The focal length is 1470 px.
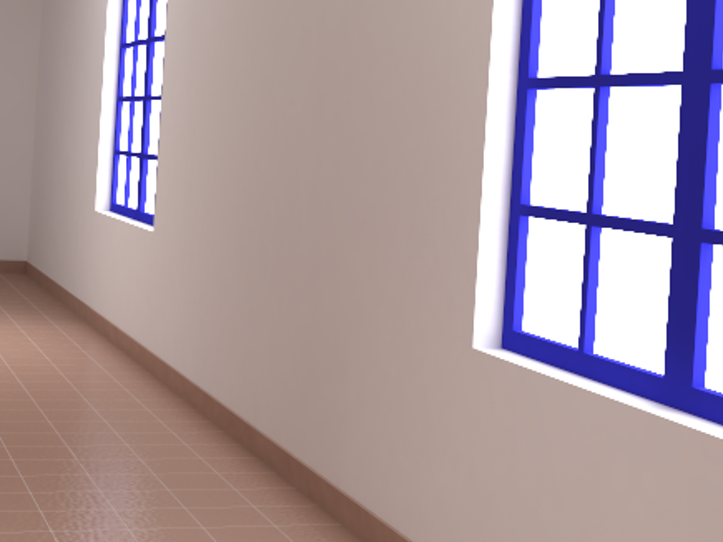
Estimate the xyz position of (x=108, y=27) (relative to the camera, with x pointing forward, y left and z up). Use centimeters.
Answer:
(921, 160, 154)

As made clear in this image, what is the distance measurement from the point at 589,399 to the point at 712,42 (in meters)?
0.86

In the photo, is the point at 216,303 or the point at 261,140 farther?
the point at 216,303

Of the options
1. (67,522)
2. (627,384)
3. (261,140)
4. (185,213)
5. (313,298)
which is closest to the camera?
(627,384)

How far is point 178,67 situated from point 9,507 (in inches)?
122

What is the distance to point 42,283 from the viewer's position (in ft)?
36.7

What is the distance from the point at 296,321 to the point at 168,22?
271cm

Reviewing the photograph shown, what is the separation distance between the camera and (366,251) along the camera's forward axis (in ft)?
15.6

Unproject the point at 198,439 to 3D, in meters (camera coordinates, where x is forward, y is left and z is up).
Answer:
(6.03, 0.66, -0.68)

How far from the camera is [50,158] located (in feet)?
36.6

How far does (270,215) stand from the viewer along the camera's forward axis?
577 centimetres

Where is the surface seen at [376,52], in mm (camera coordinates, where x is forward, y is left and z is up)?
(4728, -48, 706)

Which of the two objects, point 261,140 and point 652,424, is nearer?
point 652,424

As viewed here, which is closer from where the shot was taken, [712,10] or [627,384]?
[712,10]

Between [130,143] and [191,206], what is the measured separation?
210cm

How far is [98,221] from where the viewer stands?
918cm

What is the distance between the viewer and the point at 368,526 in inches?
184

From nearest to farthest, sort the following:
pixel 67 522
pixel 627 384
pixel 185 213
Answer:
1. pixel 627 384
2. pixel 67 522
3. pixel 185 213

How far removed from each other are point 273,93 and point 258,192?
0.41m

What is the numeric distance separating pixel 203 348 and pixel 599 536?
3.53 meters

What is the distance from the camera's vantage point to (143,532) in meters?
4.61

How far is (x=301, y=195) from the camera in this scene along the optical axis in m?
5.41

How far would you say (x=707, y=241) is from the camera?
10.3 ft
